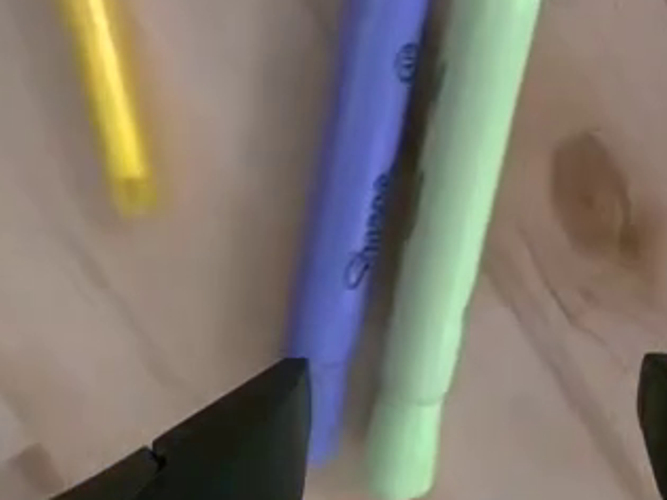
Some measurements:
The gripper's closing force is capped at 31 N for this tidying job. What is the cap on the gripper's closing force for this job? 31 N
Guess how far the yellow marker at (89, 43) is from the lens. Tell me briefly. Around 156 mm.
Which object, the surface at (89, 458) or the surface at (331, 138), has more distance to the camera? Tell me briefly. It would be the surface at (89, 458).
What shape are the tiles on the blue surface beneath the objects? The surface isn't blue or tiled; it is light brown and looks like wood, with a darker knot on the right.
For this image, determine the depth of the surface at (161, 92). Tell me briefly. Depth: 164 mm.
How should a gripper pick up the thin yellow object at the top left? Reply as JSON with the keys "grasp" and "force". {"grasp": "close the fingers across its narrow width", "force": "gentle"}
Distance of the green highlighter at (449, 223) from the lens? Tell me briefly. Its depth is about 144 mm.
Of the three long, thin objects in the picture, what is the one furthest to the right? A light green marker
